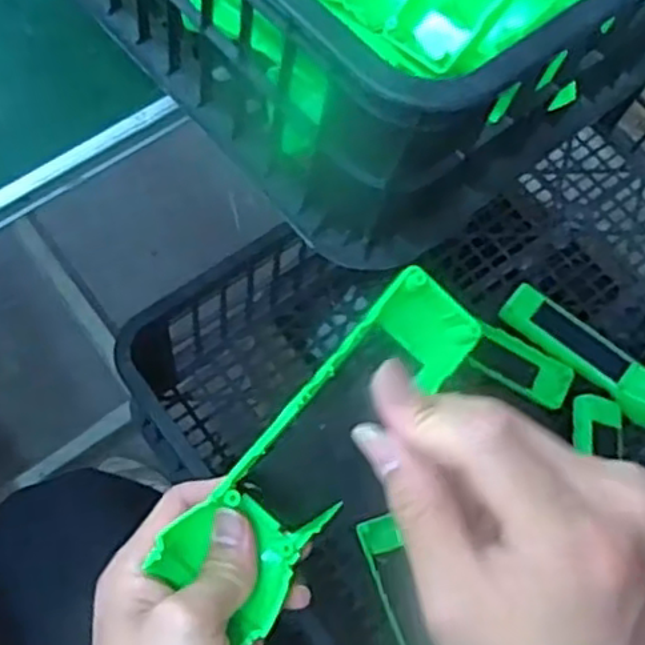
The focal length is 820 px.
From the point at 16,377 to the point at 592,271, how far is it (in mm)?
778

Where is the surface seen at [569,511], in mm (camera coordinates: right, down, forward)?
(63, 49, 225)

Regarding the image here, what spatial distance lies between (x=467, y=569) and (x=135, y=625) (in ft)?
0.382

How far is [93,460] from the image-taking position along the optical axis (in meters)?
1.042

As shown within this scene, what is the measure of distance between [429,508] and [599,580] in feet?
0.172

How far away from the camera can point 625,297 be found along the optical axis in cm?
84.8

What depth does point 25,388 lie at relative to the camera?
1137mm

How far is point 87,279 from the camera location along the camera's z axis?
1224 millimetres

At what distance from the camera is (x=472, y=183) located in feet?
1.446

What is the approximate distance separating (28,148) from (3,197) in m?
0.036

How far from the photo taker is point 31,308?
3.795 ft

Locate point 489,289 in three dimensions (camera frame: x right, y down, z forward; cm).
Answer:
(15.9, -3.3, 82.5)

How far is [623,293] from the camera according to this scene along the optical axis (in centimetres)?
84.9

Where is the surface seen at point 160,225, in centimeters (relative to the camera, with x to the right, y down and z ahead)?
(-25.6, -15.1, 125.1)

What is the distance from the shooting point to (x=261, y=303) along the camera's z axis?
30.59 inches

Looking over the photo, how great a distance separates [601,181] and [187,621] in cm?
74.6

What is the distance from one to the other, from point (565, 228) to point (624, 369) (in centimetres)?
16.3

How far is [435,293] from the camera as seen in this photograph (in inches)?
13.68
